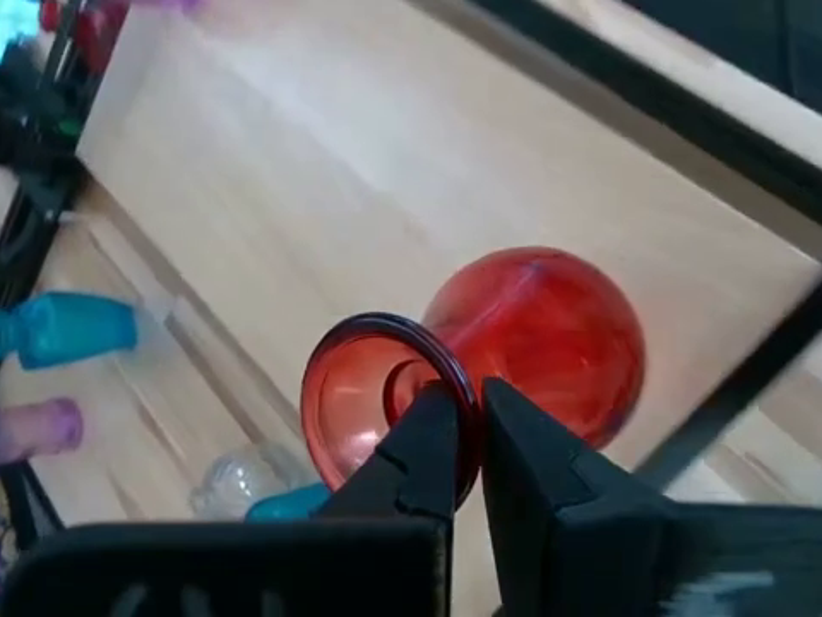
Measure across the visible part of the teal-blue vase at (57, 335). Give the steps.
Real span ≈ 7.1 cm
Endpoints: (49, 292), (63, 364)
Apparent span = √((63 − 49)² + (364 − 292)²) = 73 px
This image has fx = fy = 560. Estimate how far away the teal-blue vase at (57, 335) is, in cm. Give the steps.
Distance = focal length × real span / apparent span = 560 × 7.1 / 73 = 54.5 cm
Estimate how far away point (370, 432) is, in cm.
12.3
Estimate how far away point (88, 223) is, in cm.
63.6
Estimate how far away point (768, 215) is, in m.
0.310
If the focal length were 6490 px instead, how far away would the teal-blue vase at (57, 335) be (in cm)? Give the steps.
Distance = focal length × real span / apparent span = 6490 × 7.1 / 73 = 631.2 cm
